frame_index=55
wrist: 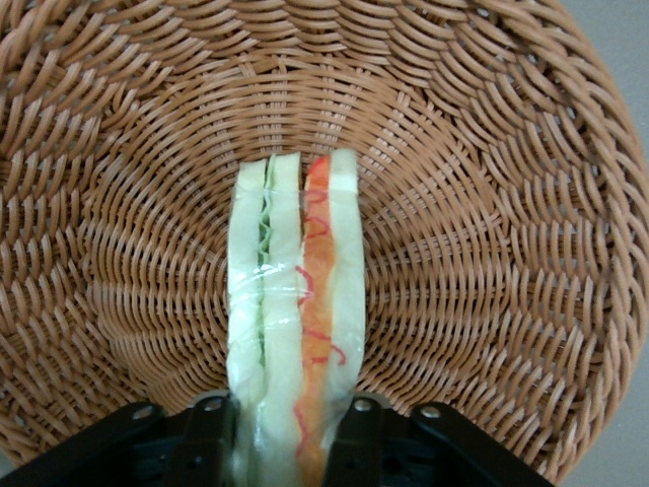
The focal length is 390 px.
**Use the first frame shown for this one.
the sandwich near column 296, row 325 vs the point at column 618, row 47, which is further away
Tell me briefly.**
The point at column 618, row 47 is deeper.

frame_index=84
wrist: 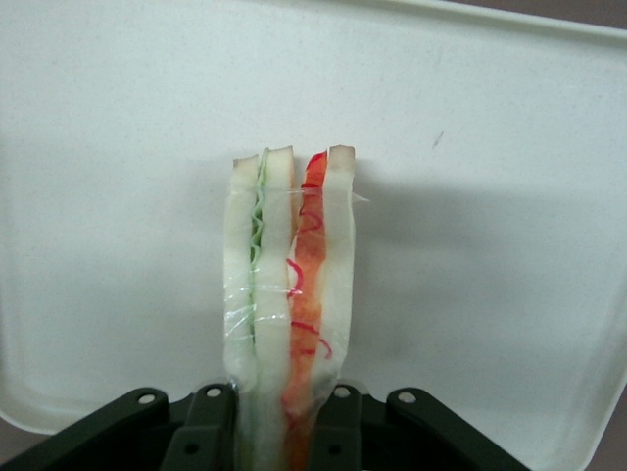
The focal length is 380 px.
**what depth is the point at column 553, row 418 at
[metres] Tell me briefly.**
0.242 m or so.

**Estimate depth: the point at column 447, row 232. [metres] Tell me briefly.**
0.206 m or so.

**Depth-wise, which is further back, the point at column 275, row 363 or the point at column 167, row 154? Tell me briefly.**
Farther: the point at column 167, row 154

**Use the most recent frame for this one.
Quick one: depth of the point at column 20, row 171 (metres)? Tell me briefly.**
Its depth is about 0.199 m.

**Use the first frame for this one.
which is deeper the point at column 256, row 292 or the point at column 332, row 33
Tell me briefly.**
The point at column 332, row 33, it's more distant.

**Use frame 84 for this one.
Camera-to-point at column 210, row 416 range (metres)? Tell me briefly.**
0.106 m or so.

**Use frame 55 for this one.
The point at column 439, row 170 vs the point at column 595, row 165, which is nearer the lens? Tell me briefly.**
That would be the point at column 595, row 165.

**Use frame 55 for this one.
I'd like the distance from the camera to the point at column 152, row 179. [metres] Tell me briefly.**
Approximately 0.188 m.

